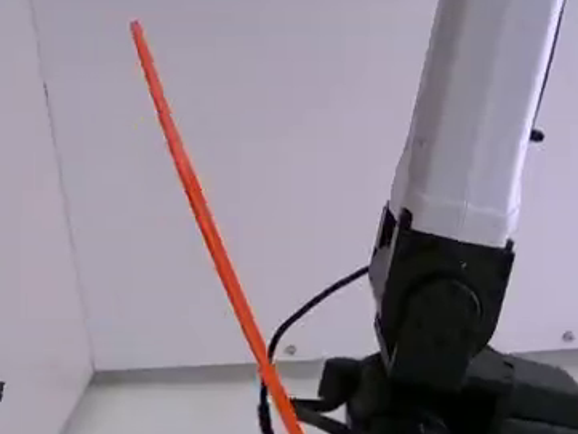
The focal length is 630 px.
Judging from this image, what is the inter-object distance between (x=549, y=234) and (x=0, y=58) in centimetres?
74.5

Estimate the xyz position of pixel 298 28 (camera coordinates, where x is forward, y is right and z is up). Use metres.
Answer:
(0.792, 0.012, 0.243)

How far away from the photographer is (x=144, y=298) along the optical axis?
922mm

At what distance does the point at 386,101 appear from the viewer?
0.822 metres

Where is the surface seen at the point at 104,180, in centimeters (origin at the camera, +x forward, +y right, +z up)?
(86.0, -25.2, 5.1)

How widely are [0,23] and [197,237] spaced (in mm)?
372

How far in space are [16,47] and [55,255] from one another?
0.272 metres

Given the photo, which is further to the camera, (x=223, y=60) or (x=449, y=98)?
(x=223, y=60)

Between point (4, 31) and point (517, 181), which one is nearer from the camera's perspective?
point (517, 181)

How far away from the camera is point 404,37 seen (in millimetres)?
795

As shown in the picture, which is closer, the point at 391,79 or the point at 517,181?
the point at 517,181

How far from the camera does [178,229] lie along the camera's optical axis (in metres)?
0.885

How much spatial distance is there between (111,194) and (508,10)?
690 millimetres

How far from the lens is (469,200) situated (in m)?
0.291

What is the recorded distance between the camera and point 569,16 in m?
0.782

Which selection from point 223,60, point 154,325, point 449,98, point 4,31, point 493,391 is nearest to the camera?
point 449,98

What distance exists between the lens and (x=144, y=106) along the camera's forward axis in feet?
2.710

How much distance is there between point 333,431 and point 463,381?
0.069 m

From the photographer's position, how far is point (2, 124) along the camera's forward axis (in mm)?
698

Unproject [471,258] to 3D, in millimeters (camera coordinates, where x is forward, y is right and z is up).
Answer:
(293, 85, -19)

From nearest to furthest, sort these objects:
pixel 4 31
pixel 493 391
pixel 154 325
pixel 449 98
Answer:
pixel 449 98, pixel 493 391, pixel 4 31, pixel 154 325

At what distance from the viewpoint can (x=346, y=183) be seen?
860 millimetres

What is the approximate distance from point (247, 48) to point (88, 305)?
0.436 meters
